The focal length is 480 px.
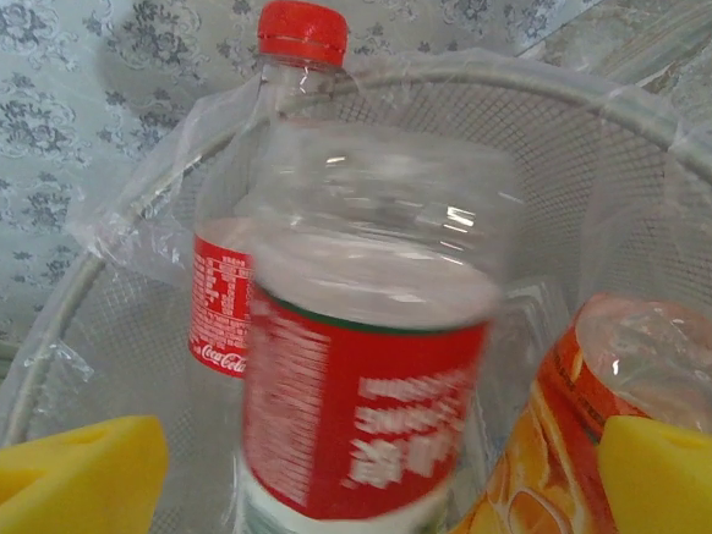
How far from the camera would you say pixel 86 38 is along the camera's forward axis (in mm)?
322

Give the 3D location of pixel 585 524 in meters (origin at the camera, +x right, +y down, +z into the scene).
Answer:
(0.053, 0.059, 0.107)

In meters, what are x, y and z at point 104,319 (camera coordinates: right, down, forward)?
(-0.109, 0.023, 0.212)

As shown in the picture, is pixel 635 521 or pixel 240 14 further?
pixel 240 14

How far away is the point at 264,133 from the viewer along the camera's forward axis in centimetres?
19.5

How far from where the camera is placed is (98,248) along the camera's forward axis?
0.666 feet

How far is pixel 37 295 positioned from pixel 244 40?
0.33 m

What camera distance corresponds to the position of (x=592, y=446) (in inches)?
4.11

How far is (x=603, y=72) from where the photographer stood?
446 millimetres

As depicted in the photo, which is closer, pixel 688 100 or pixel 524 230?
pixel 524 230

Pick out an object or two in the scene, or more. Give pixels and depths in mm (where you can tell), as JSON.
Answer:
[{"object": "red-cap bottle", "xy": [299, 44], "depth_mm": 160}, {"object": "blurred red-label bottle", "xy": [368, 396]}, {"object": "cut-off orange bottle", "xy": [564, 422], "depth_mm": 111}]

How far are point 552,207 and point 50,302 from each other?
205 mm

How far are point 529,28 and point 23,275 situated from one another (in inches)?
21.39

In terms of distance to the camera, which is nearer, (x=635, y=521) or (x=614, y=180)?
(x=635, y=521)

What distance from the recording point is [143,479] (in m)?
0.09

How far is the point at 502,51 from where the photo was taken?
1.564 feet

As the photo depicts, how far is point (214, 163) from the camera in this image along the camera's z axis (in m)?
0.20

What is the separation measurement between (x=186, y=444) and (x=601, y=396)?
20.6 cm
